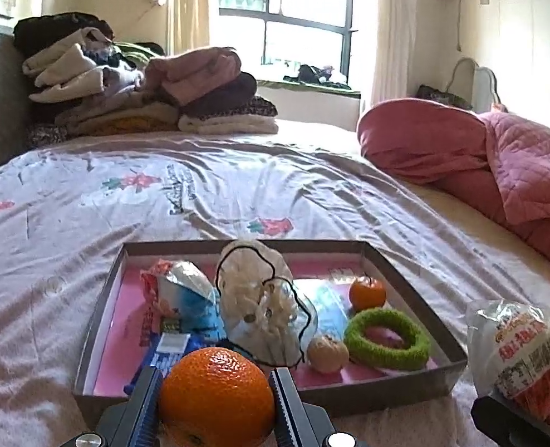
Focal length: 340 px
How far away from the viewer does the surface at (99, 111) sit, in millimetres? 1131 mm.
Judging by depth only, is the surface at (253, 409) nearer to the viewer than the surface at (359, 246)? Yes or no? Yes.
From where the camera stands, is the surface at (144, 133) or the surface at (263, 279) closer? The surface at (263, 279).
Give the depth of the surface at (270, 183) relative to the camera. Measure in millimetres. 671 mm.
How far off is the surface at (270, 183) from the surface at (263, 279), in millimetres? 411 mm.
